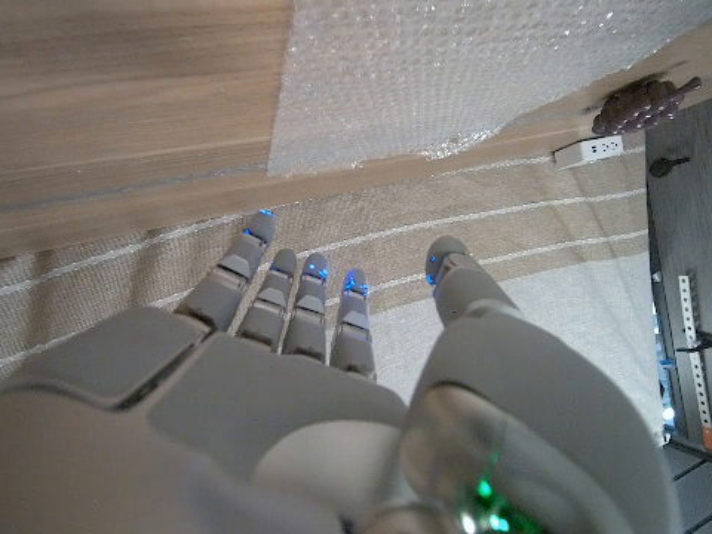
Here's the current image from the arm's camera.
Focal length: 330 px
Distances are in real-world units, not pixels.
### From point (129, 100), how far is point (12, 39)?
I get 2.7 inches.

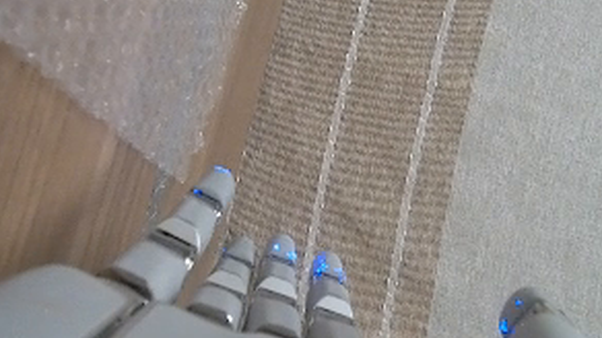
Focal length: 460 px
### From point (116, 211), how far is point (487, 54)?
I get 21.0 inches.

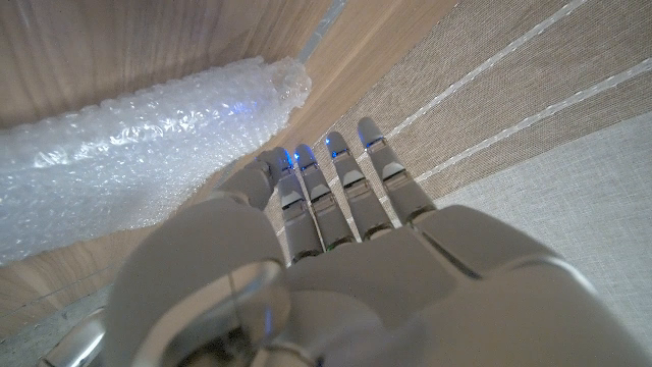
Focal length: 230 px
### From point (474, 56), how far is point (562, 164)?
I get 8.3 inches.

